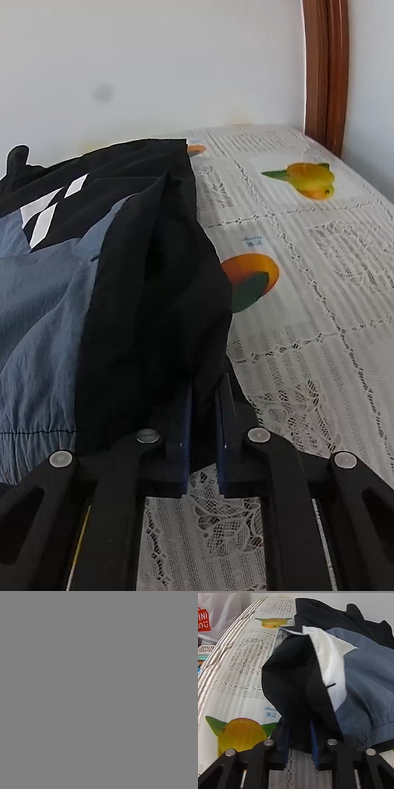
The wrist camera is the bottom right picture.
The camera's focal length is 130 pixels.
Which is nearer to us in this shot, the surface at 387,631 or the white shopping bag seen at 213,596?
Looks like the white shopping bag seen at 213,596.
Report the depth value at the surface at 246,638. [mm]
Looks like 198 millimeters.
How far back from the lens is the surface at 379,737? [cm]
Depth: 12.0 centimeters.
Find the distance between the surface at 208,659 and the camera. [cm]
About 16.3 centimeters from the camera.
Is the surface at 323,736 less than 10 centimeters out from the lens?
Yes
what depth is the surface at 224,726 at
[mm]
The camera is 120 millimeters from the surface at 224,726.
